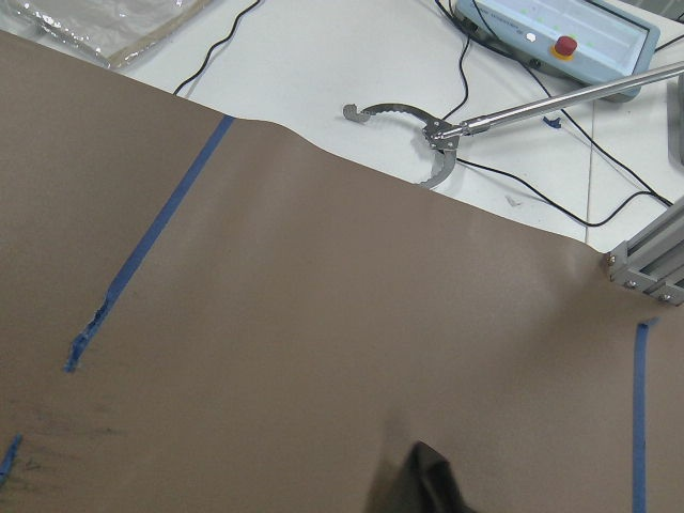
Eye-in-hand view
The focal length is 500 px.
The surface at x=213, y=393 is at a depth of 33.1 centimeters.
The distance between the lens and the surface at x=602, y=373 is 39.0 centimeters.
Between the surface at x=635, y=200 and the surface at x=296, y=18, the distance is 52.6 centimeters.
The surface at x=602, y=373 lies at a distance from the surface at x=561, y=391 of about 4.2 centimeters.
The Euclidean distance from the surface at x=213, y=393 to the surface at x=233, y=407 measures 1.7 centimeters.
